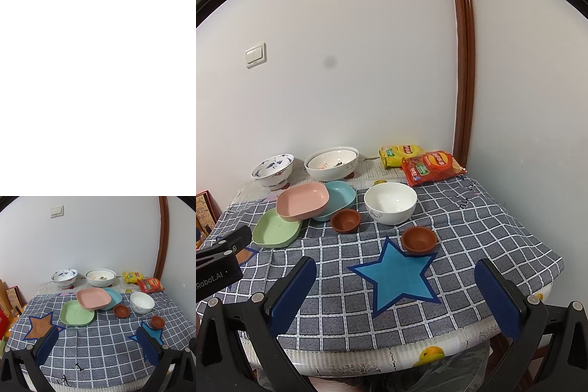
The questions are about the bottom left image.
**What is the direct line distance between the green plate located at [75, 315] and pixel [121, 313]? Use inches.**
~7.9 in.

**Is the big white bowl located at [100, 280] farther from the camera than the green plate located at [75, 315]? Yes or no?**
Yes.

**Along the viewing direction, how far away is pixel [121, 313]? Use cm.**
~39.0 cm.

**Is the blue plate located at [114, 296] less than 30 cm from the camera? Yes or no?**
No.

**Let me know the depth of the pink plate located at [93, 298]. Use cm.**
~43.3 cm.

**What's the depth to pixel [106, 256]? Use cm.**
~63.1 cm.

